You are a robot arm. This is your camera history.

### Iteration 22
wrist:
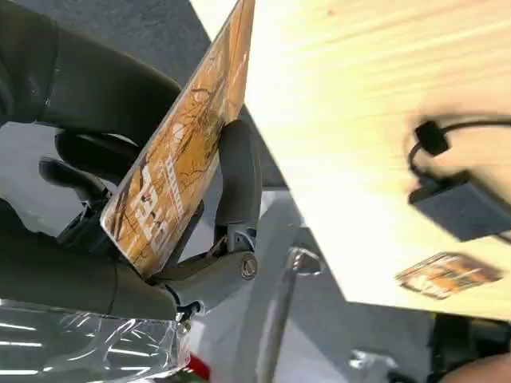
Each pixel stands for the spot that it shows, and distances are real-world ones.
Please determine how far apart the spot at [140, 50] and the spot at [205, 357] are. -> Measured in 3D, the distance from the spot at [140, 50] to the spot at [205, 357] is 1.11 m.
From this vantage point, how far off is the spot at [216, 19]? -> The spot at [216, 19] has a depth from the camera of 0.24 m.
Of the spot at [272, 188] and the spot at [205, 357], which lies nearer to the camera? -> Comparing the spot at [272, 188] with the spot at [205, 357], the nearer to the camera is the spot at [205, 357].

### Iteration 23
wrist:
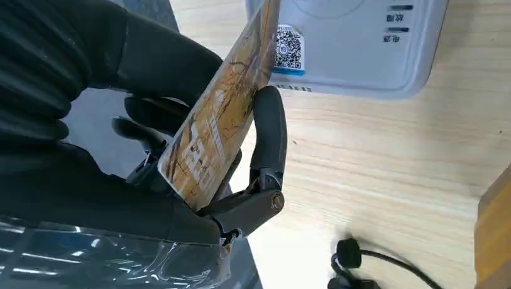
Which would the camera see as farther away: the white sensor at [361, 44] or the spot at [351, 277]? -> Of the white sensor at [361, 44] and the spot at [351, 277], the more remote from the camera is the spot at [351, 277].
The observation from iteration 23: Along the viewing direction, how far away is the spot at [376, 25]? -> The spot at [376, 25] has a depth from the camera of 0.13 m.
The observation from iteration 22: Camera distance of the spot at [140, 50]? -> The z-distance from the camera to the spot at [140, 50] is 1.18 m.
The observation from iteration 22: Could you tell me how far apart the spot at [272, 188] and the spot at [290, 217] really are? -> The actual distance between the spot at [272, 188] and the spot at [290, 217] is close to 0.16 m.
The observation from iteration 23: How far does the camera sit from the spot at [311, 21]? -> The z-distance from the camera to the spot at [311, 21] is 0.15 m.
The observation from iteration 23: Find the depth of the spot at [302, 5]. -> The spot at [302, 5] is at a depth of 0.15 m.
